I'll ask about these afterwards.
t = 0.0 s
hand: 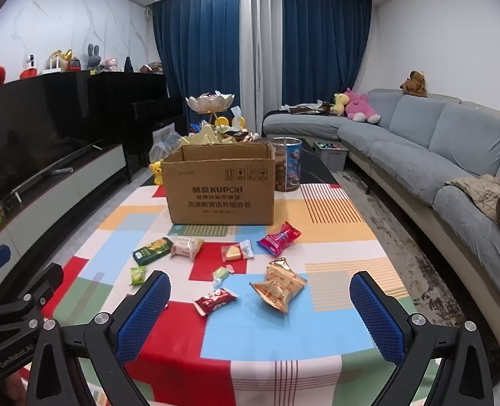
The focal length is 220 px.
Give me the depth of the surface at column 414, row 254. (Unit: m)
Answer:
0.855 meters.
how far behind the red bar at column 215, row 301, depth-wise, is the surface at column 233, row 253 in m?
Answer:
0.102 meters.
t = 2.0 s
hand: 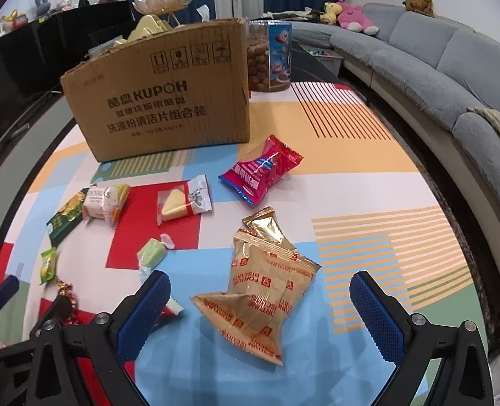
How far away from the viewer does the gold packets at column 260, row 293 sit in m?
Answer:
0.116 meters.
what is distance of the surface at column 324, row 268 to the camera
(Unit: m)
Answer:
0.161 meters.
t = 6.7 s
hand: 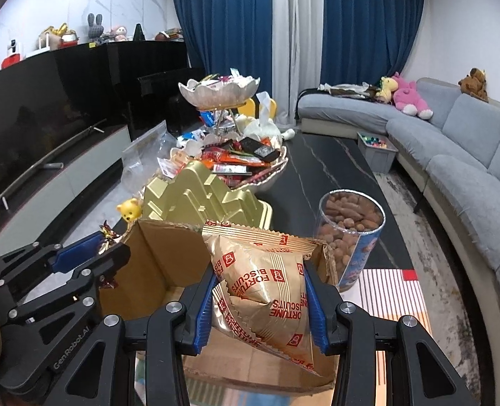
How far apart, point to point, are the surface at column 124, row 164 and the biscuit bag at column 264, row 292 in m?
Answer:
0.465 meters.
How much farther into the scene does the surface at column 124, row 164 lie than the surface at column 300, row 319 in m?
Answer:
0.341 meters.
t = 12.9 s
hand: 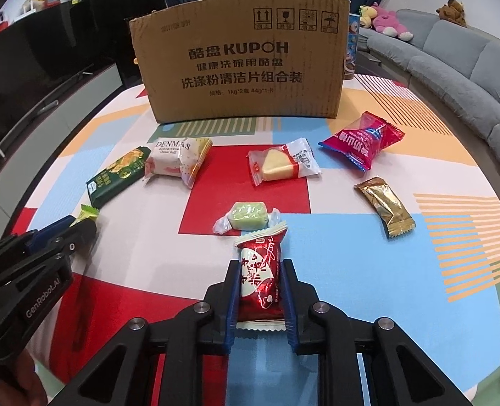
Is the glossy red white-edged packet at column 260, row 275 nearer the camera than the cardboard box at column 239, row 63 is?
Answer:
Yep.
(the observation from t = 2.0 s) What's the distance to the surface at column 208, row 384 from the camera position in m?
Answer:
0.110 meters.
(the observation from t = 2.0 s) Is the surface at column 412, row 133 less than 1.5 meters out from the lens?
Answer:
Yep.
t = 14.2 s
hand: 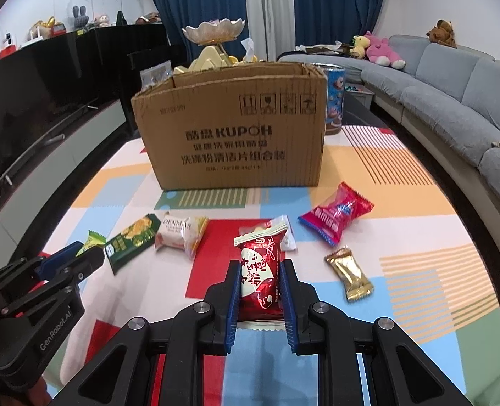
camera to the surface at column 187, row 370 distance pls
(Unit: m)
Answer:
0.044 meters.
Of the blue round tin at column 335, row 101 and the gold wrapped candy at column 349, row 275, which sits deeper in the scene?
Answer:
The blue round tin.
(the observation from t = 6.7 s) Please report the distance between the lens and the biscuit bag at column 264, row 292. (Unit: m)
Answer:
0.089 meters.
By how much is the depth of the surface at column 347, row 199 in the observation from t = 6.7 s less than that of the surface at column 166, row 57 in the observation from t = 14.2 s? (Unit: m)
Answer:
1.456 meters.
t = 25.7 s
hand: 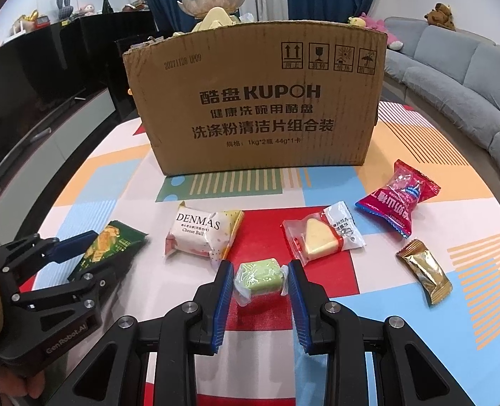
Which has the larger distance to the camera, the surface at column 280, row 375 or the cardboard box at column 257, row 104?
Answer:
The cardboard box at column 257, row 104.
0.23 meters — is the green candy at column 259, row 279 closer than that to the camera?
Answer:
Yep.
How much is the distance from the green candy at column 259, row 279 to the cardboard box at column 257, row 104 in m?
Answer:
0.142 meters.
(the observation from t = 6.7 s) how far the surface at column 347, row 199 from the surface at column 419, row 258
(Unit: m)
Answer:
0.851 meters.
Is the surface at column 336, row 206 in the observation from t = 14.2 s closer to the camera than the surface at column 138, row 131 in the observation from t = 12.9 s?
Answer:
Yep.
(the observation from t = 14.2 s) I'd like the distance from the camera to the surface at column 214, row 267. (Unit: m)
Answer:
0.216 meters.
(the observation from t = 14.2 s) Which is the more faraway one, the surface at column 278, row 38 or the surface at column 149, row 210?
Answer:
The surface at column 278, row 38.
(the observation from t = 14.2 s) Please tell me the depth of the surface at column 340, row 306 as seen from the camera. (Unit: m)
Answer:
0.168 meters.
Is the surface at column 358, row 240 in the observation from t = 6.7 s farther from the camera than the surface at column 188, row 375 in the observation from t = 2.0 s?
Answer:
Yep.
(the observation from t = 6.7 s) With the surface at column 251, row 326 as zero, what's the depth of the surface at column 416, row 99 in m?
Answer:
1.368 meters.
